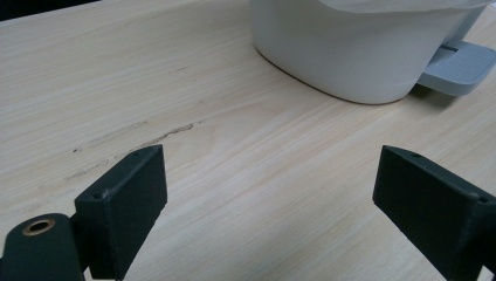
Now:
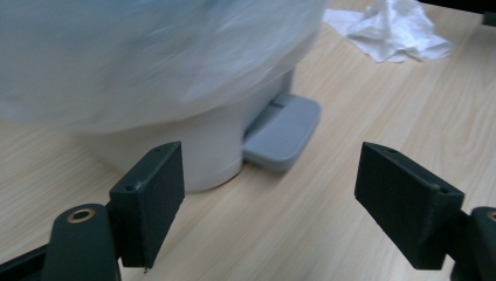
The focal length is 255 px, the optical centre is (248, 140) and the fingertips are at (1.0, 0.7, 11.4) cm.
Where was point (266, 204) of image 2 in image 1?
[429, 125]
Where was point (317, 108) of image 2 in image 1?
[495, 54]
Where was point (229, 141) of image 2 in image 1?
[416, 57]
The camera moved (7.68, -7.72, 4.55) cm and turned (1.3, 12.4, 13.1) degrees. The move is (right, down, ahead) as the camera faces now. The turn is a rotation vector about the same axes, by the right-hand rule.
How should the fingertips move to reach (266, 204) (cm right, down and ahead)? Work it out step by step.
In image 1: (429, 125)
Lens distortion: small
Without the rotation = (429, 125) rotated by (-1.3, -12.4, -13.1) degrees = (350, 102)
Disparity in y = 102 - 204 = -102 px
Pixels from centre = 102 - 140 = -38 px
Depth = (focal length * move down - pixels from centre * move ahead) / disparity = (255 * (-7.72) - (-38) * 4.55) / (-102) = (-1968.6 - (-172.9)) / (-102) = -1795.7 / (-102) = 17.6 cm
Right of the camera = (x - centre x) * depth / focal length = (266 - 248) * 17.6 / 255 = 1.2 cm
Down from the camera = (y - centre y) * depth / focal length = (204 - 140) * 17.6 / 255 = 4.4 cm
From the fingertips = (right, down, depth) - fingertips = (1.2, 4.4, 17.6) - (1.0, 0.7, 11.4) = (0.2, 3.7, 6.2) cm
Between the fingers? no
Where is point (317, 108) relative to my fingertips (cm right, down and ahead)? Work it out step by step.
In image 1: (495, 54)
Lens distortion: small
Without the rotation = (495, 54) rotated by (-1.3, -12.4, -13.1) degrees = (385, 33)
Disparity in y = 33 - 108 = -75 px
Pixels from centre = 33 - 140 = -107 px
Depth = (focal length * move down - pixels from centre * move ahead) / disparity = (255 * (-7.72) - (-107) * 4.55) / (-75) = (-1968.6 - (-486.85)) / (-75) = -1481.75 / (-75) = 19.8 cm
Right of the camera = (x - centre x) * depth / focal length = (317 - 248) * 19.8 / 255 = 5.4 cm
Down from the camera = (y - centre y) * depth / focal length = (108 - 140) * 19.8 / 255 = -2.5 cm
From the fingertips = (right, down, depth) - fingertips = (5.4, -2.5, 19.8) - (1.0, 0.7, 11.4) = (4.4, -3.2, 8.4) cm
Between the fingers? no
